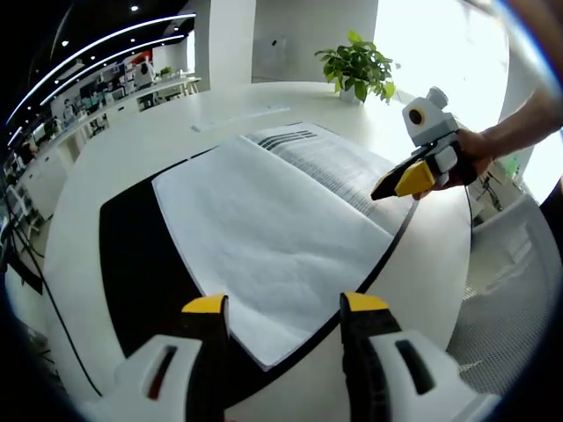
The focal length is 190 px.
Of the blank page at (263,237) and the potted plant at (357,66), the one in front from the camera's view is the blank page.
Along the camera's viewing axis, the surface at (322,268) is 0.161 meters out.
Measured from the camera, the surface at (185,240) is 0.173 meters away.
The range from the camera to the surface at (247,226) is 0.190 meters.
